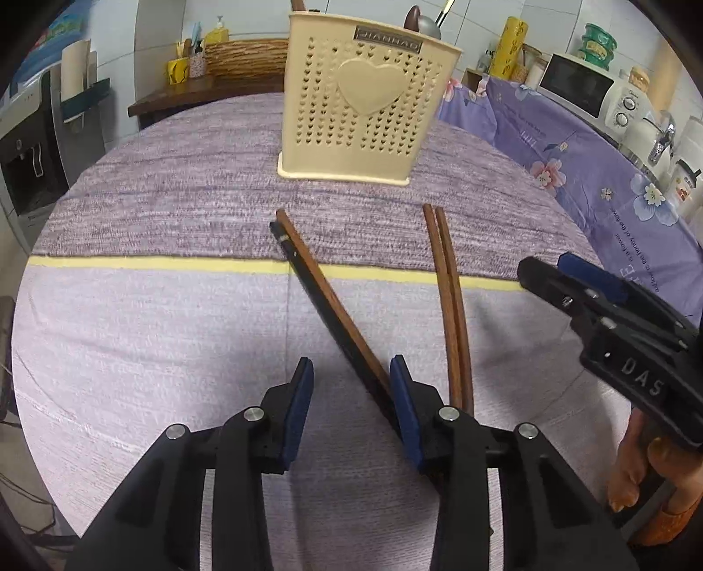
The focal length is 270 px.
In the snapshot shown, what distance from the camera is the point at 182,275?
145 millimetres

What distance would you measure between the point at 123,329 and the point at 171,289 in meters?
0.040

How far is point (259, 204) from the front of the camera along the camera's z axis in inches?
7.75

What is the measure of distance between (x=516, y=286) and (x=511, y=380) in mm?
91

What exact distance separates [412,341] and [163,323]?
0.143 metres

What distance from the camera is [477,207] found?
264mm

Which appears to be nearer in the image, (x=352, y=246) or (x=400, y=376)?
(x=400, y=376)

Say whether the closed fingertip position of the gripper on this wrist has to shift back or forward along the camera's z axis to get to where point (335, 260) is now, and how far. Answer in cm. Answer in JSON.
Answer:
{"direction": "forward", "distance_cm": 4.5}

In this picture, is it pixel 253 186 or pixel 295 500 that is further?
pixel 253 186

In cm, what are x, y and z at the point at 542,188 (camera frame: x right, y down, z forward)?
(36.9, -20.7, 39.4)

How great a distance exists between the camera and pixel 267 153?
252mm

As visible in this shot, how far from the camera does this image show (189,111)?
33.5 cm

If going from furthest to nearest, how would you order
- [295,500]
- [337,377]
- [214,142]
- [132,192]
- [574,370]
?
[214,142], [132,192], [574,370], [337,377], [295,500]

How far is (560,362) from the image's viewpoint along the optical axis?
15.9 centimetres

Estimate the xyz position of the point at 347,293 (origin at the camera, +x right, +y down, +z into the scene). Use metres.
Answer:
(-0.003, -0.001, 0.161)

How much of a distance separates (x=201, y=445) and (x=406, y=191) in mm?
257

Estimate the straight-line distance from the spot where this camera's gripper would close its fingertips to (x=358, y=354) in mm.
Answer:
7

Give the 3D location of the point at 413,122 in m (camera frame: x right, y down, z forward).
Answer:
(0.054, -0.152, 0.197)

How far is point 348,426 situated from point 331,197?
0.177 m

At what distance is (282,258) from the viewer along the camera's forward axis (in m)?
0.168

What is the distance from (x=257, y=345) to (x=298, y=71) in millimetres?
192

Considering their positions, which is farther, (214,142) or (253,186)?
(214,142)

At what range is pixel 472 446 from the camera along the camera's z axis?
0.203 feet

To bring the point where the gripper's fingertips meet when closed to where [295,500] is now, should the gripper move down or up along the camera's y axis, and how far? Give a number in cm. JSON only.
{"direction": "down", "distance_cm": 5.4}

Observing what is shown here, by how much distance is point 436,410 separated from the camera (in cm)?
8.0

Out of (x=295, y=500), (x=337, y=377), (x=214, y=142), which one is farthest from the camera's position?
(x=214, y=142)

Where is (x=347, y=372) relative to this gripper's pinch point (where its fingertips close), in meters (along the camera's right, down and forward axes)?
(-0.002, 0.004, 0.001)
